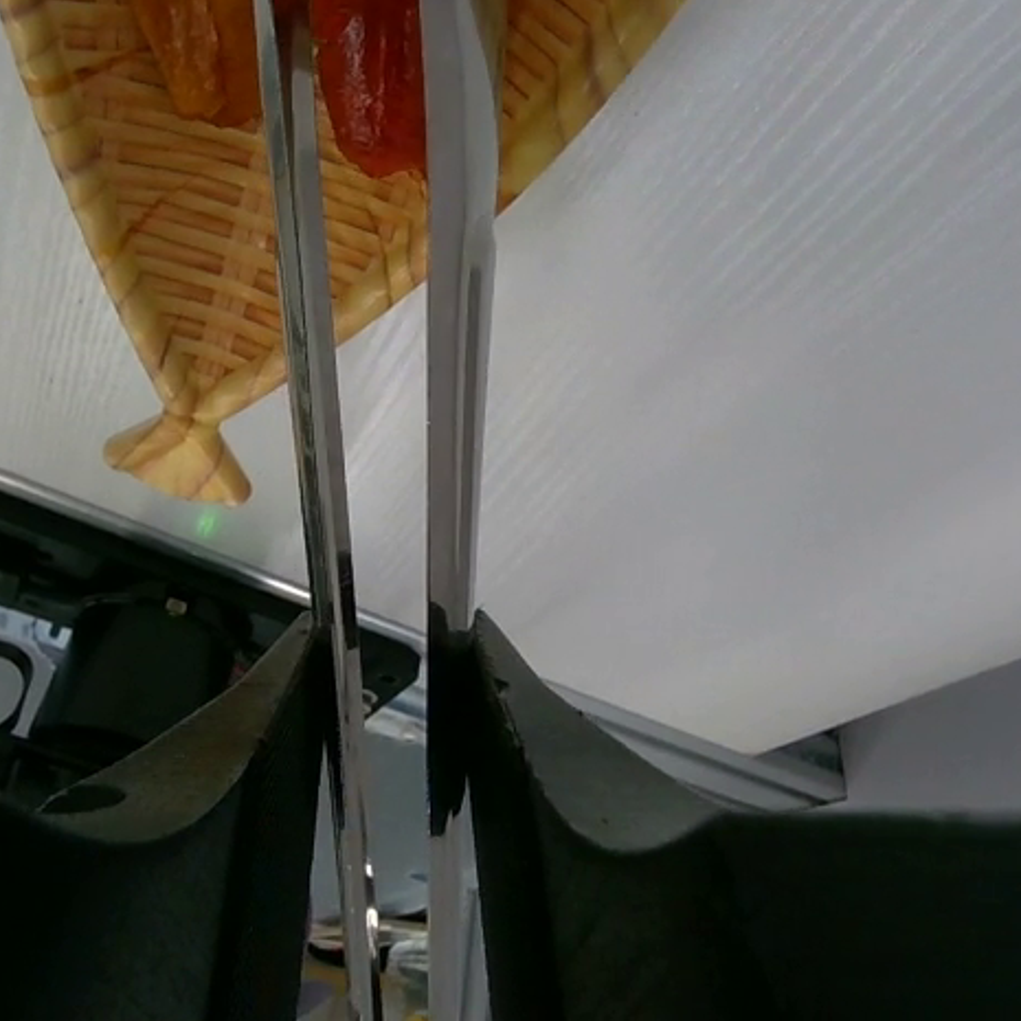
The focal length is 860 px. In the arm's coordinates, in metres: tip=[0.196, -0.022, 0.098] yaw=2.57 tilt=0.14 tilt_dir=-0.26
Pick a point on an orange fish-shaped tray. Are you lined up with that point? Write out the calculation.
Orange fish-shaped tray: at (167, 189)
Spot straight below the gripper: (446, 296)
Gap right in the picture: about -0.049 m
Gap up in the picture: about 0.041 m
Picture right, in the arm's axes = (cos(yaw), sin(yaw)) = (cos(2.57), sin(2.57)) = (-0.841, 0.541)
Picture up, in the arm's axes = (-sin(yaw), cos(yaw)) = (-0.541, -0.841)
Move = gap right * picture right + gap up * picture up = -0.049 * (-0.841, 0.541) + 0.041 * (-0.541, -0.841) = (0.019, -0.061) m
New position = tip + move = (0.196, -0.022) + (0.019, -0.061) = (0.215, -0.083) m
Distance to move = sqrt(0.019^2 + (-0.061)^2) = 0.064 m
Lined up (within 0.02 m)? 0.064 >= 0.02, so no
